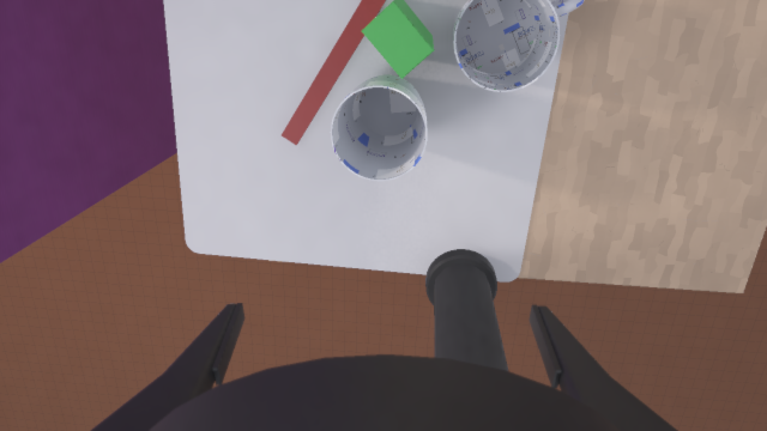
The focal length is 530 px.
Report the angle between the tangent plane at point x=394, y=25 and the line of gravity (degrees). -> 90 degrees
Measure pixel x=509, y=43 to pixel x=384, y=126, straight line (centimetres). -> 16.3 centimeters
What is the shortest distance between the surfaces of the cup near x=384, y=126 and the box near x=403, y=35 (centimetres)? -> 1.5 centimeters
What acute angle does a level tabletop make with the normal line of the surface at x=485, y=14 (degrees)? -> 90 degrees
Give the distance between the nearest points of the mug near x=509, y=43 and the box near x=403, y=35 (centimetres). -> 1.9 centimeters
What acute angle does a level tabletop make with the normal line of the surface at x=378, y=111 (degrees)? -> 90 degrees
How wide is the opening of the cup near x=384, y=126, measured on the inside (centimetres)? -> 8.5 centimeters
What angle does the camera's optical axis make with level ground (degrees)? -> 67 degrees
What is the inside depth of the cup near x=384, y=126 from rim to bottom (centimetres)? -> 13.2 centimeters
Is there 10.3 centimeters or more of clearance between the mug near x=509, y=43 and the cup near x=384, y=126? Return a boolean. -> false
